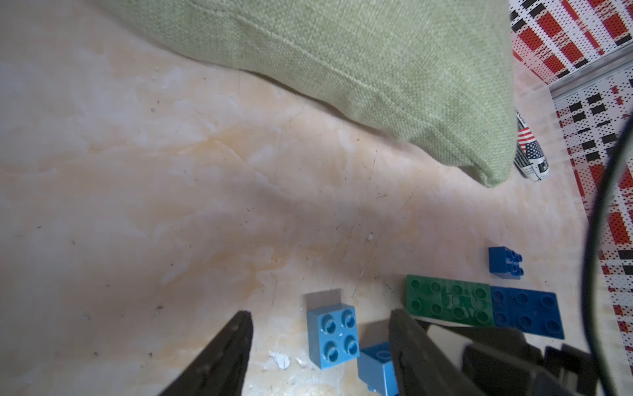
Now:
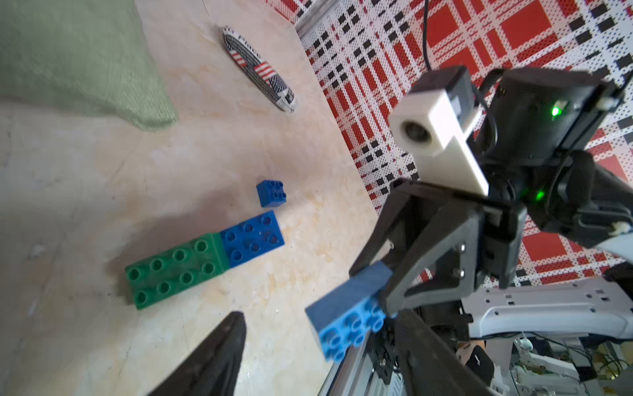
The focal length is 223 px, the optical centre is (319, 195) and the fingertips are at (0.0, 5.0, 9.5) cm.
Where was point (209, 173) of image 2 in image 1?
[457, 221]
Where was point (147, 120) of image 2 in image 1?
[493, 179]
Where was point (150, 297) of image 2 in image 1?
[422, 309]
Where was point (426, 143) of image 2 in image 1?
out of view
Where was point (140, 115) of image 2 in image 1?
[493, 175]
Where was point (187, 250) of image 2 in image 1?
[465, 289]
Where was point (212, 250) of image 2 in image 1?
[487, 301]
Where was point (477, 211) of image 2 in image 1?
out of view
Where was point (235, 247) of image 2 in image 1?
[501, 309]
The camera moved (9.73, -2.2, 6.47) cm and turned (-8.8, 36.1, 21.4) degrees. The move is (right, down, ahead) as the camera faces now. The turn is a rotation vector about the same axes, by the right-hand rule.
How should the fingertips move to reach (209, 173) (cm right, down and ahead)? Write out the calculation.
Match in image 1: (457, 221)
Lens distortion: small
Corrected for the turn = (457, 221) rotated by (8.8, -36.1, -21.4) degrees = (299, 165)
Parallax in x = 299 - 209 = 90 px
Pixels from centre = 299 - 319 = -20 px
Depth = (focal length * move right - pixels from centre * move ahead) / parallax = (223 * 9.73 - (-20) * 6.47) / 90 = (2169.79 - (-129.4)) / 90 = 2299.19 / 90 = 25.5 cm
Right of the camera = (x - centre x) * depth / focal length = (209 - 319) * 25.5 / 223 = -12.6 cm
Down from the camera = (y - centre y) * depth / focal length = (173 - 195) * 25.5 / 223 = -2.5 cm
Offset = (right, down, depth) - fingertips = (-12.6, -2.5, 25.5) - (0.0, 5.0, 9.5) = (-12.6, -7.5, 16.0) cm
Between the fingers? no
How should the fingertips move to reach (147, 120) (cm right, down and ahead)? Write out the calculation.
Match in image 1: (493, 179)
Lens distortion: small
Corrected for the turn = (493, 179) rotated by (8.8, -36.1, -21.4) degrees = (311, 122)
Parallax in x = 311 - 147 = 164 px
Pixels from centre = 311 - 319 = -8 px
Depth = (focal length * move right - pixels from centre * move ahead) / parallax = (223 * 9.73 - (-8) * 6.47) / 164 = (2169.79 - (-51.76)) / 164 = 2221.55 / 164 = 13.5 cm
Right of the camera ~ -10.5 cm
Down from the camera ~ -4.3 cm
Offset = (right, down, depth) - fingertips = (-10.5, -4.3, 13.5) - (0.0, 5.0, 9.5) = (-10.5, -9.3, 4.0) cm
Between the fingers? no
